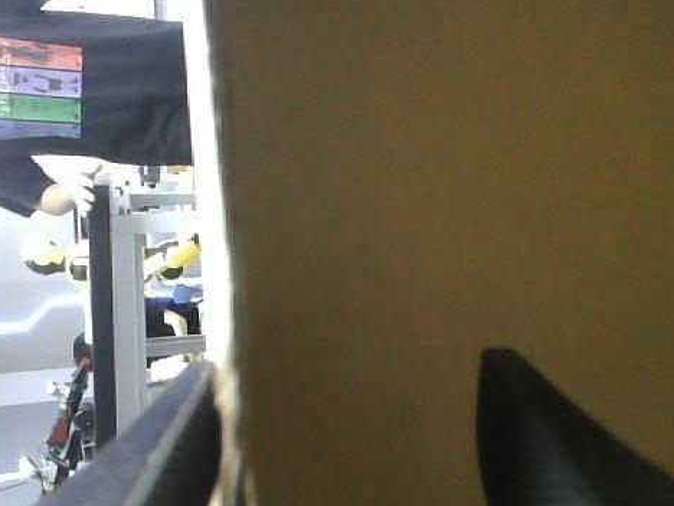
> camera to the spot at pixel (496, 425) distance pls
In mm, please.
About 106 millimeters.
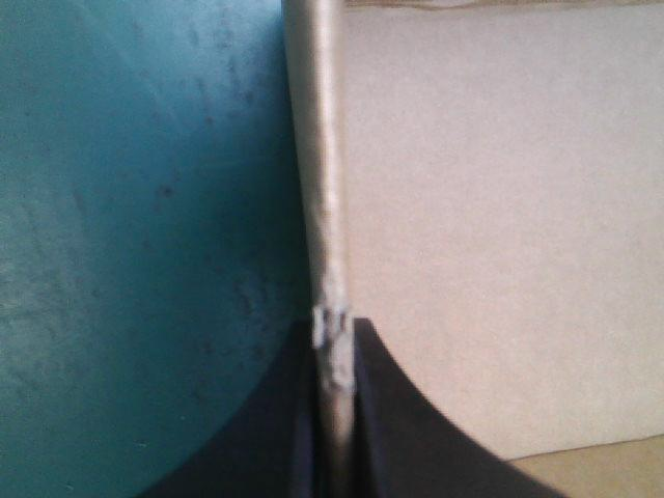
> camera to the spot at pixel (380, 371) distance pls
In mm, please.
About 91 millimeters.
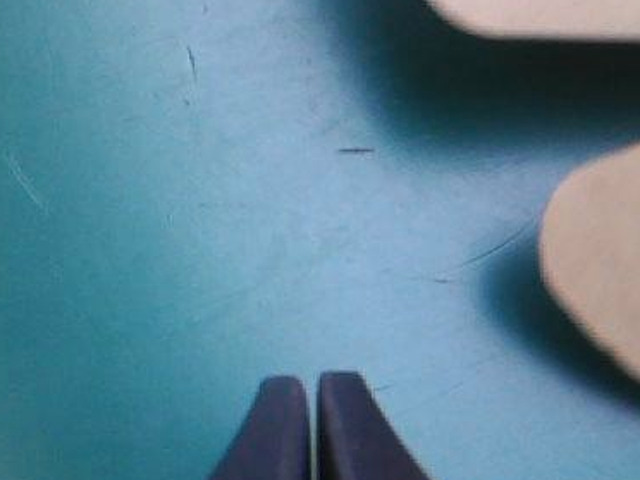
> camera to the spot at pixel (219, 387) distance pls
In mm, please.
About 214 millimeters.
